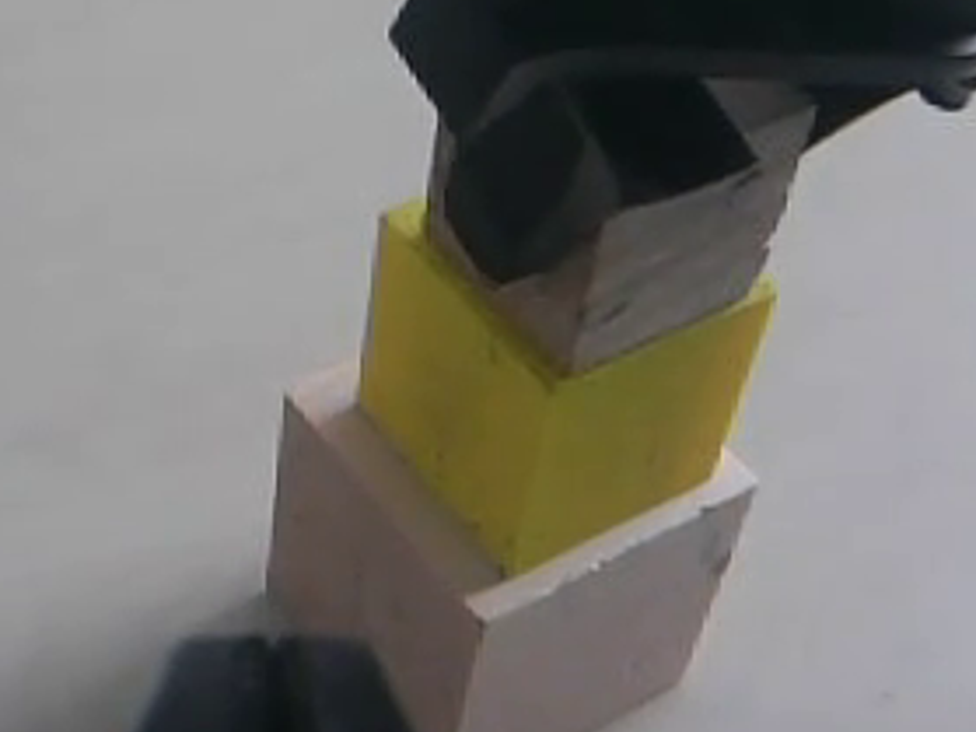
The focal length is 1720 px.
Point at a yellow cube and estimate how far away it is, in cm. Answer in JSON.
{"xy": [536, 457], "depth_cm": 34.3}
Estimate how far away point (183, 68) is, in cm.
63.0
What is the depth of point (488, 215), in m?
0.317
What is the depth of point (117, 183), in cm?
58.1
